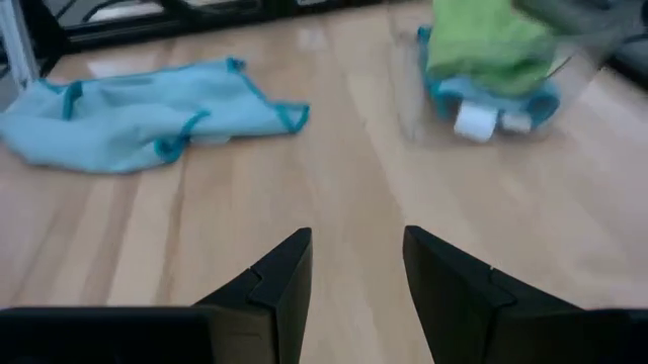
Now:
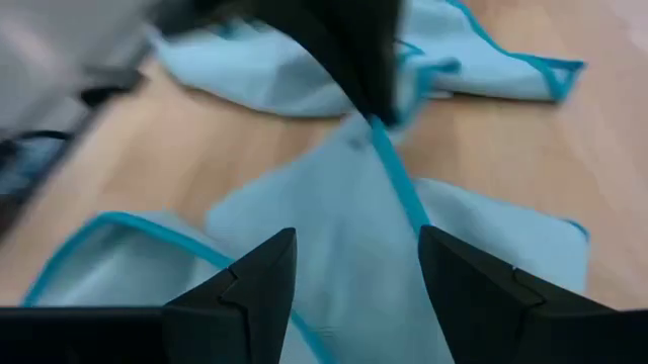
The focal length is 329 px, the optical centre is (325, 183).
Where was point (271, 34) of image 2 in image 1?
[104, 112]
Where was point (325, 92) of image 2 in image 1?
[145, 149]
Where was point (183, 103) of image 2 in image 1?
[31, 177]
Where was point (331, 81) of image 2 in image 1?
[148, 141]
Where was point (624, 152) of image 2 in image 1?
[324, 158]
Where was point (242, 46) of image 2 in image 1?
[80, 124]
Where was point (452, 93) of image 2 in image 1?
[230, 137]
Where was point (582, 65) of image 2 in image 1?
[310, 107]
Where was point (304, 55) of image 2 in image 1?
[122, 128]
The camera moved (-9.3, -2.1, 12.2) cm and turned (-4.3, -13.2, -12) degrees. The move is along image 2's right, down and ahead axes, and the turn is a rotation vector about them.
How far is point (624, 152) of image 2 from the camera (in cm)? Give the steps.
In image 1: (324, 158)
Lens distortion: small
Corrected for the turn = (324, 158) rotated by (4.3, 13.2, 12) degrees = (409, 140)
Parallax in x = 409 − 624 = -215 px
Pixels from centre = 409 − 325 = 84 px
Depth = (focal length × move right − pixels from centre × move ahead) / parallax = (329 × (-9.3) − 84 × 12.2) / (-215) = (-3059.7 − 1024.8) / (-215) = -4084.5 / (-215) = 19.0 cm
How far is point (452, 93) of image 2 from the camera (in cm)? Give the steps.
In image 1: (230, 137)
Lens distortion: small
Corrected for the turn = (230, 137) rotated by (4.3, 13.2, 12) degrees = (321, 103)
Parallax in x = 321 − 452 = -131 px
Pixels from centre = 321 − 325 = -4 px
Depth = (focal length × move right − pixels from centre × move ahead) / parallax = (329 × (-9.3) − (-4) × 12.2) / (-131) = (-3059.7 − (-48.8)) / (-131) = -3010.9 / (-131) = 23.0 cm
